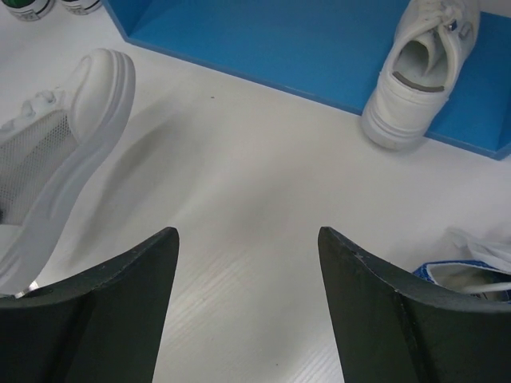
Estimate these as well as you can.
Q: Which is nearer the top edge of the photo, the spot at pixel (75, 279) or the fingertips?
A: The fingertips are closer to the top edge than the spot at pixel (75, 279).
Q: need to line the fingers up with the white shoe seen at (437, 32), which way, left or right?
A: Right, judging by the image.
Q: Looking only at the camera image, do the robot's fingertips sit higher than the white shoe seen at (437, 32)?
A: No.
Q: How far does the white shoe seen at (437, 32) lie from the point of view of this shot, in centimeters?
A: Close to 31.0 centimeters.
